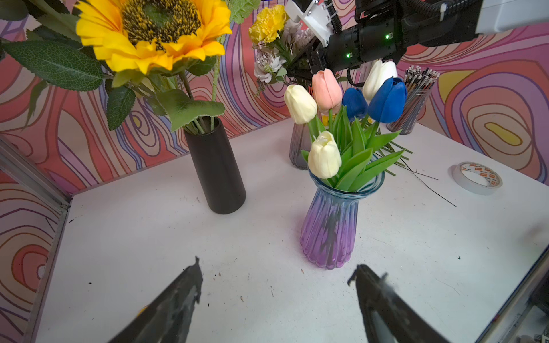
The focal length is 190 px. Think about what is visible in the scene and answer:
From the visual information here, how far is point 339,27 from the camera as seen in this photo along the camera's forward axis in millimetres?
327

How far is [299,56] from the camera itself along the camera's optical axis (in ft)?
1.225

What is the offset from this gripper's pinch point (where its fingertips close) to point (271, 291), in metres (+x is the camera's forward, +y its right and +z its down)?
(0.257, -0.007, 0.161)

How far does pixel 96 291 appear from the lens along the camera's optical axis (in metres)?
0.367

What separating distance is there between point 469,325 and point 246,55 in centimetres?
77.0

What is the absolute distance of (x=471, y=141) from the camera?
0.645 meters

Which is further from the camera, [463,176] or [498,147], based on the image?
[498,147]

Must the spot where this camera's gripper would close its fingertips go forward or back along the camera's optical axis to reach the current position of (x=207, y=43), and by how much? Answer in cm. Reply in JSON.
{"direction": "forward", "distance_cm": 4.0}

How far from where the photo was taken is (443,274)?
1.176ft

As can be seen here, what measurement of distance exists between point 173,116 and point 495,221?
653 millimetres

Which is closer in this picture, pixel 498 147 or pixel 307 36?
pixel 307 36

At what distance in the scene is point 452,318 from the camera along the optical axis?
31.3 centimetres

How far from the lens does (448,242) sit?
0.399 meters

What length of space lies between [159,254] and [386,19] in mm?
572

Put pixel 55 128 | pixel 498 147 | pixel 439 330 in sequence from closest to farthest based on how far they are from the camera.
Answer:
1. pixel 439 330
2. pixel 55 128
3. pixel 498 147

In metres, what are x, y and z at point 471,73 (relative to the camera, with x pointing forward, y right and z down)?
(0.584, 0.599, -0.273)

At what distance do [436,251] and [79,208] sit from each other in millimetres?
861

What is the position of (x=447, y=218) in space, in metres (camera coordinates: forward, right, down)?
(0.437, 0.393, 0.107)

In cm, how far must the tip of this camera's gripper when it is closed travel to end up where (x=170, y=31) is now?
15.7

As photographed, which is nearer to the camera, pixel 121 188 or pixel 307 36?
pixel 307 36

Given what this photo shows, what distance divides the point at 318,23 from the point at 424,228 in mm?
447

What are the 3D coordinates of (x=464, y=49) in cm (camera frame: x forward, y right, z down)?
(57.9, 57.2, -33.7)

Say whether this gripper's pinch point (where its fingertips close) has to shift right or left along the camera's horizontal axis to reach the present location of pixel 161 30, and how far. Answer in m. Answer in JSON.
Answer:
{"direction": "left", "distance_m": 0.075}

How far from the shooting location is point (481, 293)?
1.100 ft

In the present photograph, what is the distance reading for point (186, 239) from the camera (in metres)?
0.433

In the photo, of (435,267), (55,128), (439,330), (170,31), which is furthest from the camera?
(55,128)

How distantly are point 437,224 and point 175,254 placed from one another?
0.578 m
